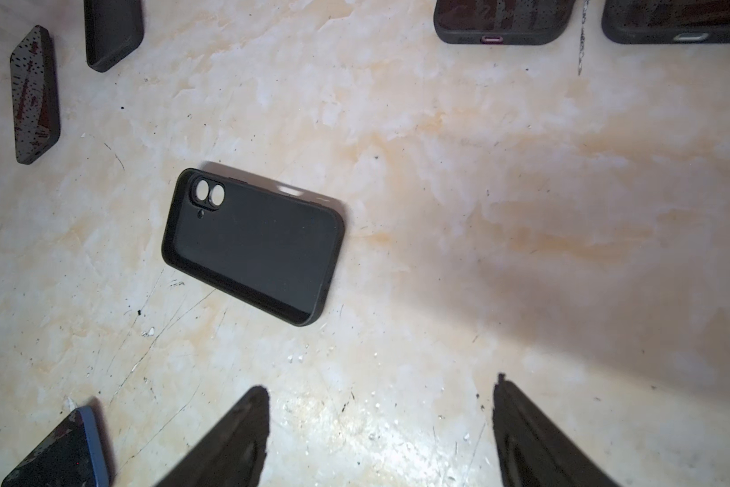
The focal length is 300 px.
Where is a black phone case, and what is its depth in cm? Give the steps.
Pixel: (257, 246)
Edges: (234, 296), (266, 190)
Span in the image = √((266 − 234)² + (296 − 190)²) = 111 px
True span ≈ 7.5 cm
Distance = focal length × true span ÷ span in the image = 300 × 7.5 ÷ 111 = 20.3 cm
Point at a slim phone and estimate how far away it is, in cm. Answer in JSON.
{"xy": [59, 480], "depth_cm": 24.8}
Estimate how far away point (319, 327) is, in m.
0.193
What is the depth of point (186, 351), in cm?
23.0
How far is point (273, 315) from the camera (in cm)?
19.7
